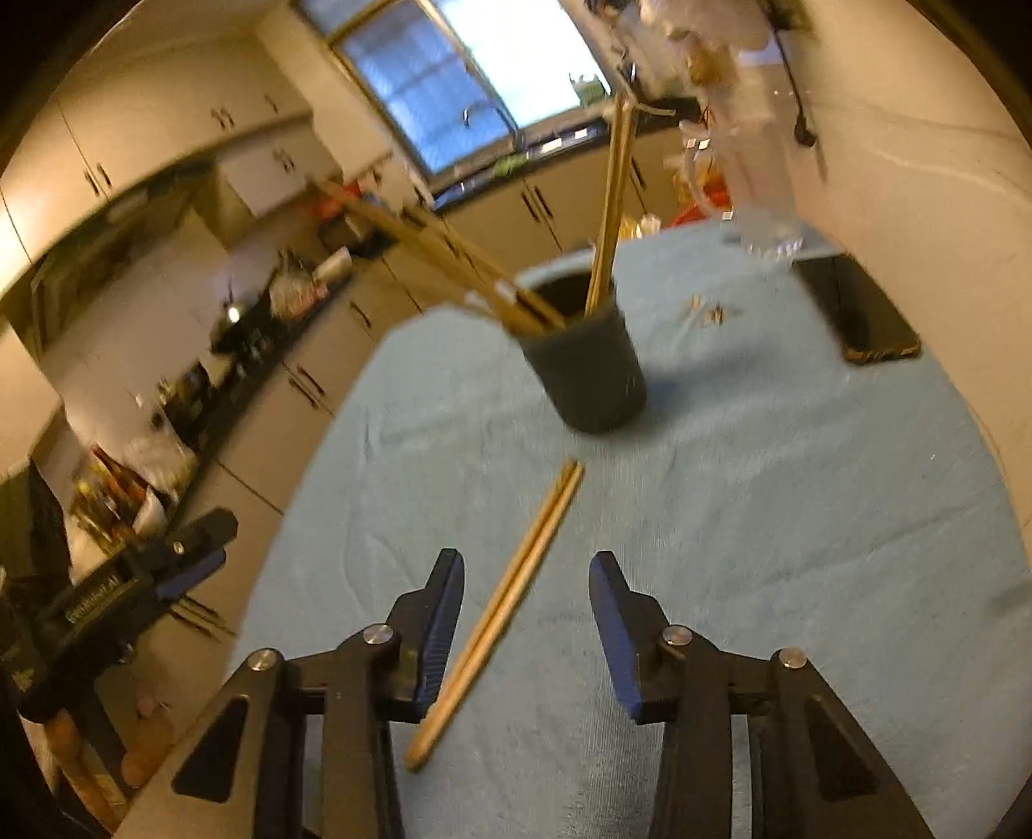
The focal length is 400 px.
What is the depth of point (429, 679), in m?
0.074
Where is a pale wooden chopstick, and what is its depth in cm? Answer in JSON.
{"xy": [438, 715], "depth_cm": 20.1}
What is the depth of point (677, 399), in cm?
27.9
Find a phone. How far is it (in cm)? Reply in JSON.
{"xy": [833, 290], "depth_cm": 25.4}
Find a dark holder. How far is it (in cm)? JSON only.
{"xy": [585, 365], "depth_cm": 25.0}
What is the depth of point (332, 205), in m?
1.539
